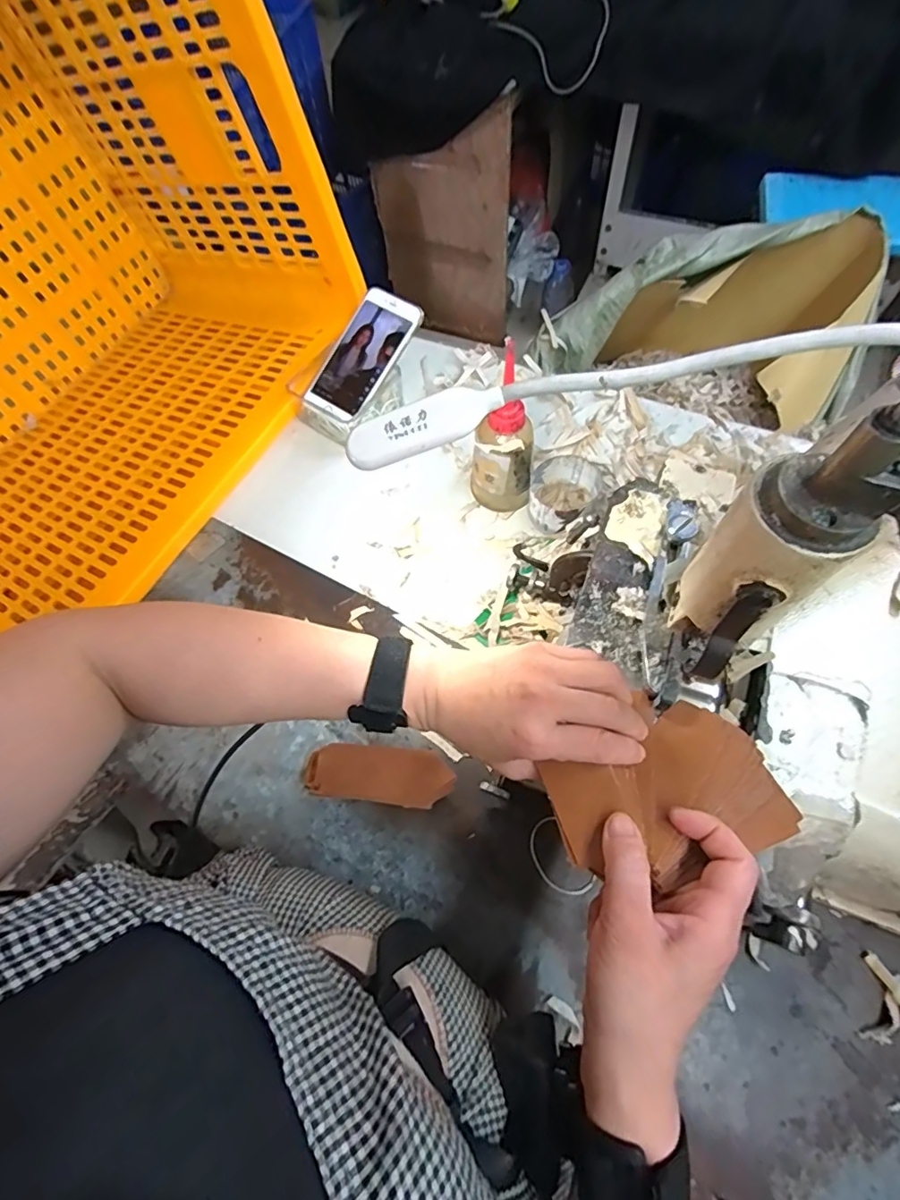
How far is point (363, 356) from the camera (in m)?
0.602
